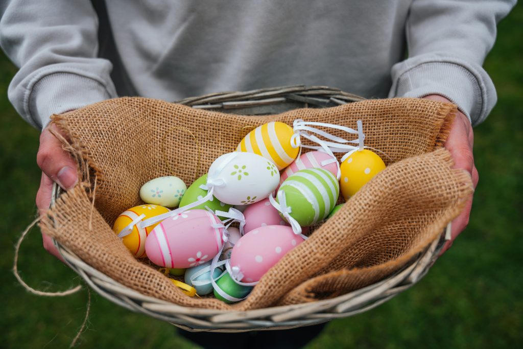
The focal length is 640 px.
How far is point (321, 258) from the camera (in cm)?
50.4
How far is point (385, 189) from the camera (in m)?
0.516
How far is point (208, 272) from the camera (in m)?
0.558
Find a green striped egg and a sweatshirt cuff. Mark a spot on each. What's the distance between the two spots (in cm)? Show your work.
Green striped egg: pixel (310, 194), depth ≈ 55.6 cm
Sweatshirt cuff: pixel (449, 86), depth ≈ 60.6 cm
Offset across the image ≈ 16.9 cm
Depth offset = 60.6 − 55.6 = 5.0 cm
Straight-line distance = √(offset across the image² + depth offset²) = √(16.9² + 5.0²) = 17.6 cm
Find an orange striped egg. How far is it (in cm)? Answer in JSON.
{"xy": [270, 143], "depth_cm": 60.1}
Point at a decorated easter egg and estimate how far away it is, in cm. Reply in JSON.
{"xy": [185, 239], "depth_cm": 54.1}
